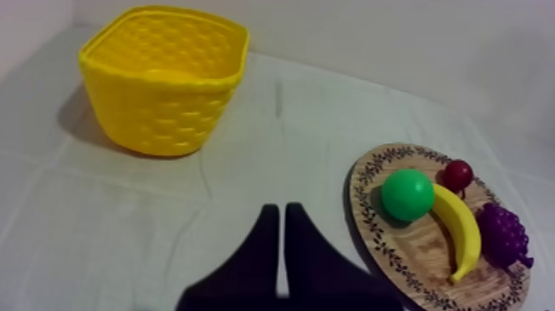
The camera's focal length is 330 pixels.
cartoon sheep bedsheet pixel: Not in frame
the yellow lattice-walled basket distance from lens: 33.8 cm
